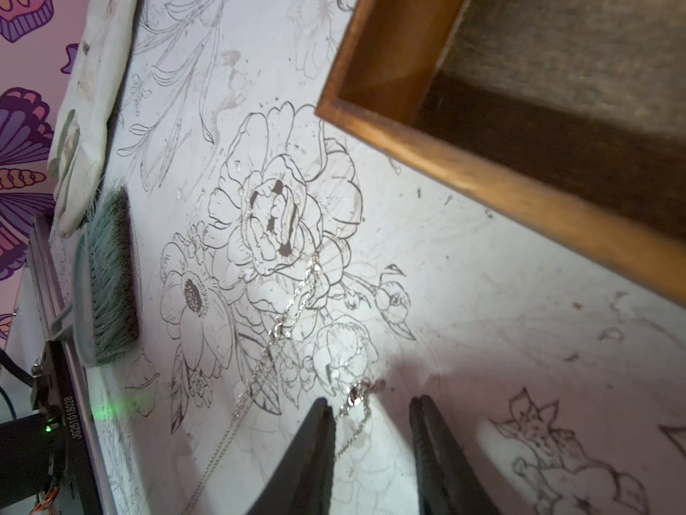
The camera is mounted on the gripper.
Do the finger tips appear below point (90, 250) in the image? yes
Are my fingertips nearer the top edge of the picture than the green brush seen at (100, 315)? no
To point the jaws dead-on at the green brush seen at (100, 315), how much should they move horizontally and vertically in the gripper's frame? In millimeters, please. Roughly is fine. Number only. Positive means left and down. [222, 68]
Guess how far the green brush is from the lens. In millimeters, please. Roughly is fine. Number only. 242
